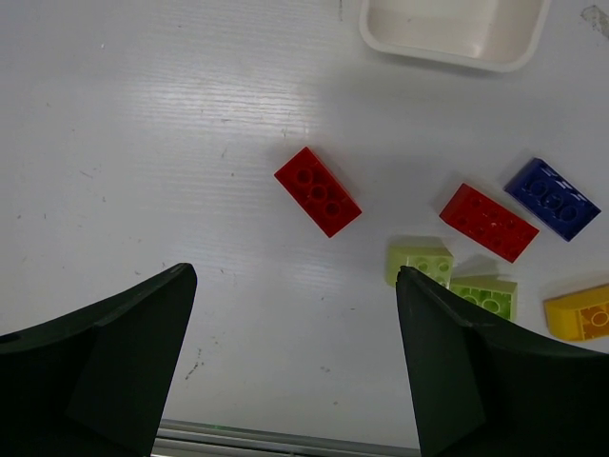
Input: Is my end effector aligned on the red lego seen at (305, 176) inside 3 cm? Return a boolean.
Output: False
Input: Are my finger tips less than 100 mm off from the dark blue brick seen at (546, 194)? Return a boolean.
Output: False
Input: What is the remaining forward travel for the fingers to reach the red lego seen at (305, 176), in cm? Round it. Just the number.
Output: 12
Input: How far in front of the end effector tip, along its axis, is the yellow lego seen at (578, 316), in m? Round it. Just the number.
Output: 0.05
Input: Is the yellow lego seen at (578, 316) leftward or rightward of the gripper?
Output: right
